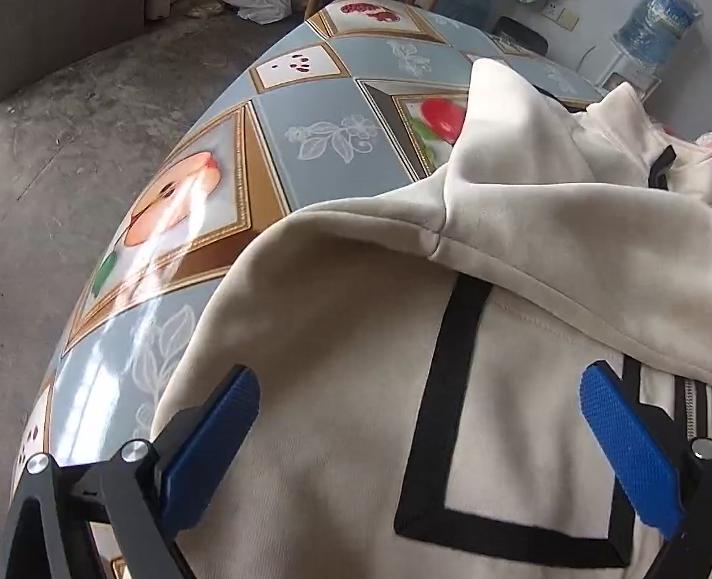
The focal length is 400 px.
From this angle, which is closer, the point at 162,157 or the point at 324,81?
the point at 324,81

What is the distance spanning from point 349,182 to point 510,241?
0.090 m

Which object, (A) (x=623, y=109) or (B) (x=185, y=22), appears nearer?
(A) (x=623, y=109)

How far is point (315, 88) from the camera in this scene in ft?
0.801

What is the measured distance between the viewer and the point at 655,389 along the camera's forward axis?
0.172 metres

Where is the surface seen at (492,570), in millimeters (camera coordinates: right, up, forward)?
(44, -105, 114)

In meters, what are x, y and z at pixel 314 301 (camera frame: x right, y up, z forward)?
(-0.016, -0.005, 0.155)

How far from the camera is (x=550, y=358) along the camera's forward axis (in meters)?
0.170

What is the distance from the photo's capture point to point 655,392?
0.171 m

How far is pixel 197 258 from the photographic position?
165 mm

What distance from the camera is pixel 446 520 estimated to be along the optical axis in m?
0.124

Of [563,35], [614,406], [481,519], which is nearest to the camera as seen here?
[614,406]

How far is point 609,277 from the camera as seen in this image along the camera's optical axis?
0.180 m

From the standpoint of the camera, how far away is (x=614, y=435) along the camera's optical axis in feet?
0.263

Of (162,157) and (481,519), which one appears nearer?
(481,519)

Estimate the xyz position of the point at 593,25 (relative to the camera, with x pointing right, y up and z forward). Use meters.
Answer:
(1.044, 1.211, 1.290)

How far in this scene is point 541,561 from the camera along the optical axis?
0.116 metres

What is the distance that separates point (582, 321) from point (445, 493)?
10.5 cm

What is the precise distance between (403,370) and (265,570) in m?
0.092

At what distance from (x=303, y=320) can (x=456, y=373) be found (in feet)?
0.211

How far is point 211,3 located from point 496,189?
1507 millimetres

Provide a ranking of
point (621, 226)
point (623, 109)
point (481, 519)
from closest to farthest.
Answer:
point (481, 519) < point (621, 226) < point (623, 109)

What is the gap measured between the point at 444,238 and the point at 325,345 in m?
0.062
